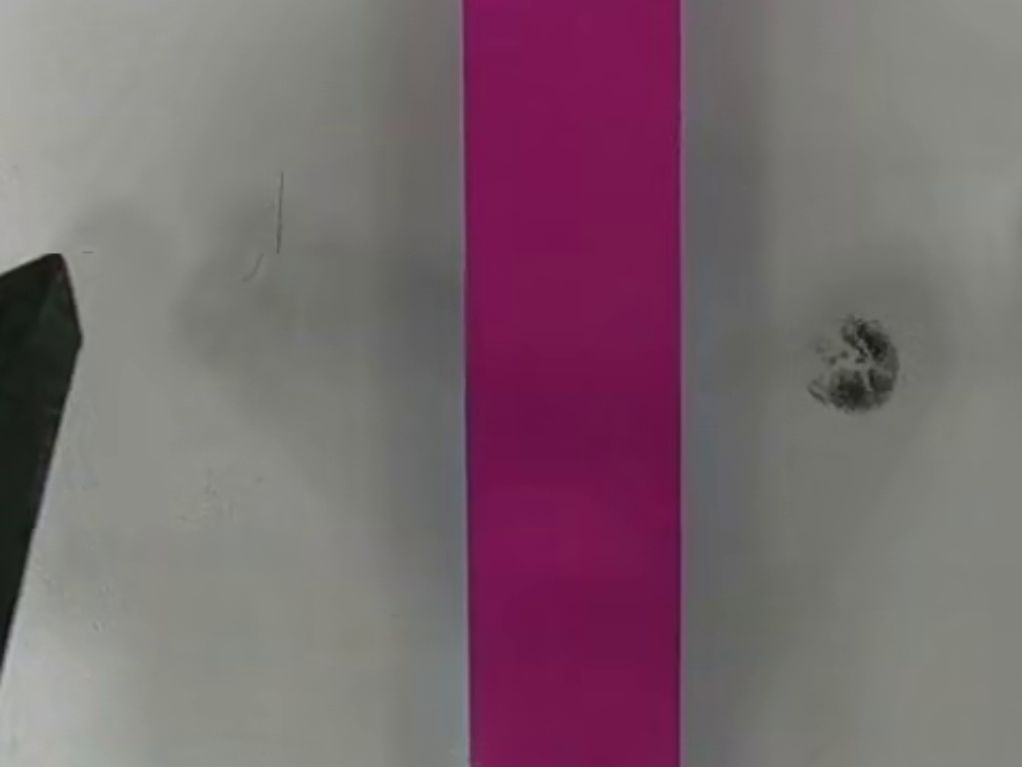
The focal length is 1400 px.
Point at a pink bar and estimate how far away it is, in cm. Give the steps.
Pixel: (574, 424)
Edge pixels: (467, 442), (681, 441)
Size in the image = sqrt((681 - 467)**2 + (442 - 441)**2) = 214 px
Physical size ~ 1.9 cm
Distance from the camera = focal length * physical size / size in the image = 1400 * 1.9 / 214 = 12.4 cm
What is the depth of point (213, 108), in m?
0.137
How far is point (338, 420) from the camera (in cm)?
13.9
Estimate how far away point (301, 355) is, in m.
0.139
